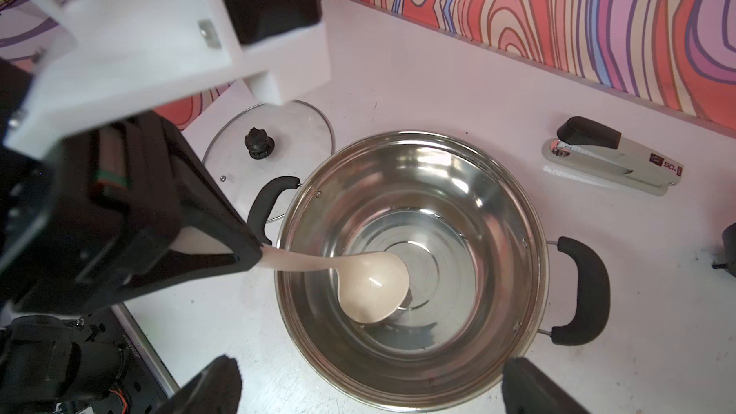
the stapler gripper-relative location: right 0.28 m, then up 0.00 m, then forward 0.30 m
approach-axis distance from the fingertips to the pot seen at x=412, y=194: 0.30 m
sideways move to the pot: right 0.05 m
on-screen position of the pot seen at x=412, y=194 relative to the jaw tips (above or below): above
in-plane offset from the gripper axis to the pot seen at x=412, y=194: right 0.05 m, then down 0.06 m
